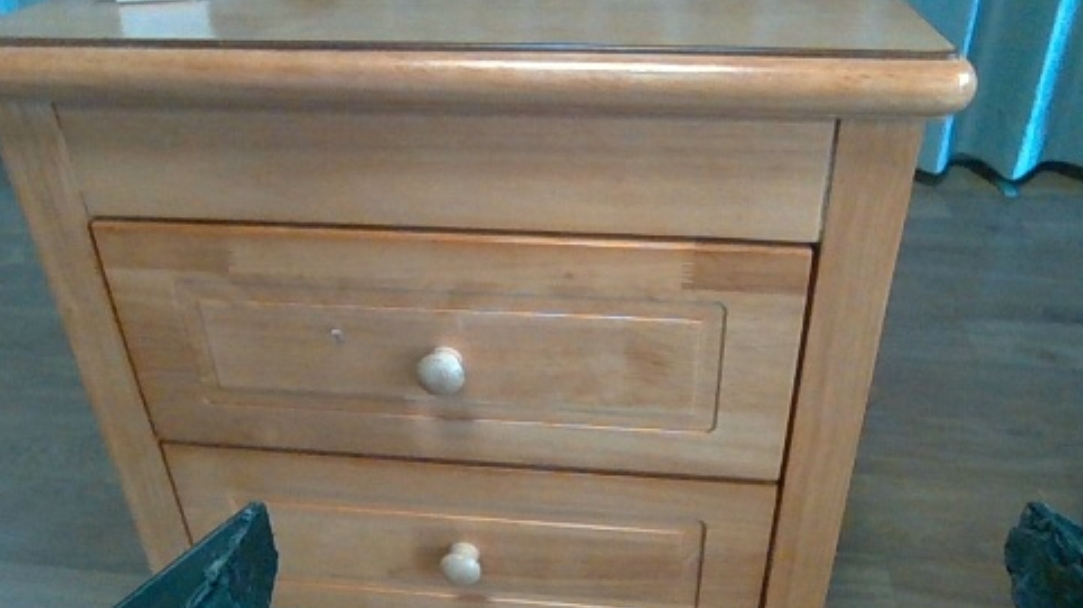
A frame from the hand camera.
How long is the drawer near x=604, y=357 in actual size (cm)? Tell me briefly.
Answer: In real life, the drawer near x=604, y=357 is about 36.8 cm long.
What's the depth of the drawer near x=604, y=357 in this frame (cm)? Tell me briefly.
Answer: The distance from the camera to the drawer near x=604, y=357 is 47.1 cm.
Depth to the round pale knob near x=465, y=559, please. Use cm. Tell me briefly.
Answer: The round pale knob near x=465, y=559 lies at roughly 54.7 cm from the camera.
